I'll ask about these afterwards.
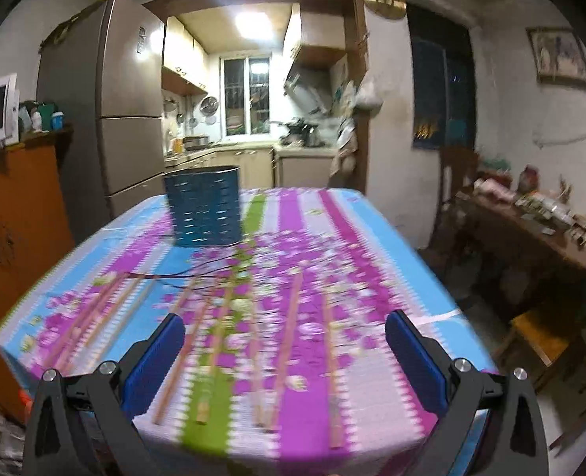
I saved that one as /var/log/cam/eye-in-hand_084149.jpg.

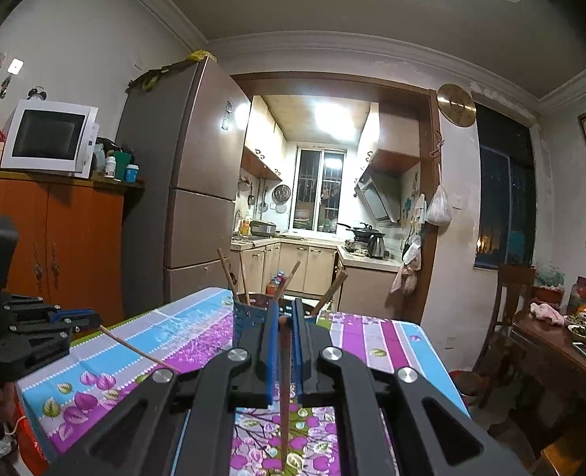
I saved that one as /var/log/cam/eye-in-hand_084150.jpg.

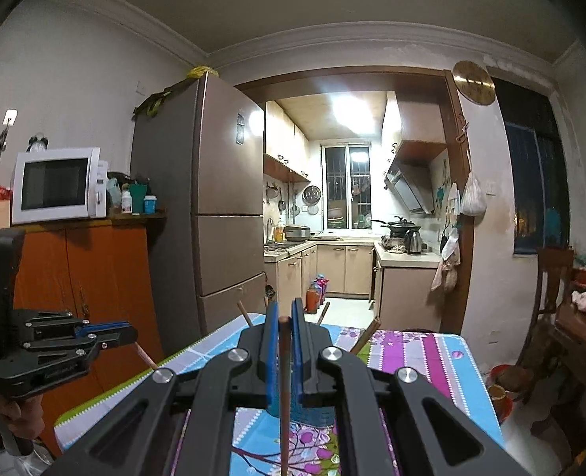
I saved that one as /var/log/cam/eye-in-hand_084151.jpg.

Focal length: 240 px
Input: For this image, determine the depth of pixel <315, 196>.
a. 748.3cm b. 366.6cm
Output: b
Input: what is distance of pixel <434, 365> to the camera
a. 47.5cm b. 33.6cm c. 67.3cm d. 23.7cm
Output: a
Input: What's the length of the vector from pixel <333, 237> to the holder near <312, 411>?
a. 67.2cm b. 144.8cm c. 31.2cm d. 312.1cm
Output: d
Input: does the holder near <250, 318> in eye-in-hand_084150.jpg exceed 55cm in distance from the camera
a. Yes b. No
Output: b
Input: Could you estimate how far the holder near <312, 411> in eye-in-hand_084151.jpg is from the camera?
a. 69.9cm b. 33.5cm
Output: b
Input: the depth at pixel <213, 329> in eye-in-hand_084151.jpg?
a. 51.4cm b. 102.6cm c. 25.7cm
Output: b
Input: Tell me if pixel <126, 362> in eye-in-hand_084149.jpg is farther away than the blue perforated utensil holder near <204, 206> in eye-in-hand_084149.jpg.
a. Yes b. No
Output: b
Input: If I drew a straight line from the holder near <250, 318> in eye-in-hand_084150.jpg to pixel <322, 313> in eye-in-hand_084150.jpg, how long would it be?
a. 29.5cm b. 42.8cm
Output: b
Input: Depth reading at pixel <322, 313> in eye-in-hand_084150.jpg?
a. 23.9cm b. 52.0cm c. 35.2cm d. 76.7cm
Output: d
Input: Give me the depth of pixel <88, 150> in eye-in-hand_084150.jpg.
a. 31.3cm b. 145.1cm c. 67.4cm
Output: c
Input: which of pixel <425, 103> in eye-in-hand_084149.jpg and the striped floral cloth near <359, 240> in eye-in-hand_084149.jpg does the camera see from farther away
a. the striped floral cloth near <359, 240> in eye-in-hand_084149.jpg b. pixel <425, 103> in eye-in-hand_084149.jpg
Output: b
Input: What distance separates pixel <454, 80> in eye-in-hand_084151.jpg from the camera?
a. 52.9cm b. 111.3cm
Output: b
